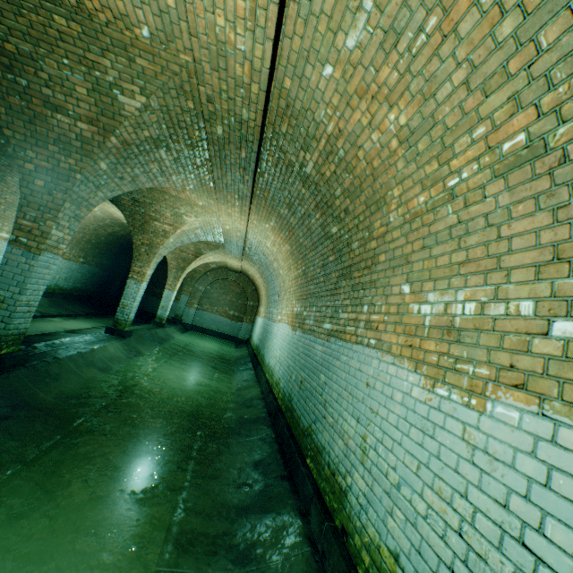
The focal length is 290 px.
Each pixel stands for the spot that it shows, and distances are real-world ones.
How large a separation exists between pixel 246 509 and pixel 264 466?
829 millimetres

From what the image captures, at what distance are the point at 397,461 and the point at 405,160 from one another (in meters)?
2.42

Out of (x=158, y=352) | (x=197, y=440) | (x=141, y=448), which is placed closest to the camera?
(x=141, y=448)

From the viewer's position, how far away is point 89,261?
15.3 metres

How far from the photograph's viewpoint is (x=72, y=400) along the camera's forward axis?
473 cm

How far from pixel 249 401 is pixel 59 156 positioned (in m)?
5.99

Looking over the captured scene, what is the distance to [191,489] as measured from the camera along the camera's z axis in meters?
3.46

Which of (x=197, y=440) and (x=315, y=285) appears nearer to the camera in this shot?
(x=197, y=440)

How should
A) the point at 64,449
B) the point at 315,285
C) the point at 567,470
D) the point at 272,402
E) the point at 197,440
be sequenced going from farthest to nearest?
the point at 272,402, the point at 315,285, the point at 197,440, the point at 64,449, the point at 567,470

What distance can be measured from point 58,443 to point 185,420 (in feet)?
7.31

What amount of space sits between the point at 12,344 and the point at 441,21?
6398mm

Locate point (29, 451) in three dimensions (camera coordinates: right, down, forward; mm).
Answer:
(-2944, 1890, 3277)

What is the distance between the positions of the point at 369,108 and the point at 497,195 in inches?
57.0

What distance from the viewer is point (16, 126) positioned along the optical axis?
13.5 ft

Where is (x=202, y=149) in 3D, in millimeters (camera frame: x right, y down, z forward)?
(-1453, -2370, 4973)

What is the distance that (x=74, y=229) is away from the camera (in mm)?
4953

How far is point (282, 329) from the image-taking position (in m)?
8.29

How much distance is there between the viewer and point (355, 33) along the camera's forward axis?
2.22 metres

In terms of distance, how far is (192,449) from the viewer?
438 centimetres

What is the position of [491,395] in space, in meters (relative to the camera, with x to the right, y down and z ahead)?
(1.13, 0.60, 1.57)

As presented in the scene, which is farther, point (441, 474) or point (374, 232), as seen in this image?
point (374, 232)

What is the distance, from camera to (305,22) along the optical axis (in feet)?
7.90

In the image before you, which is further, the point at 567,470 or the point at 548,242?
the point at 548,242
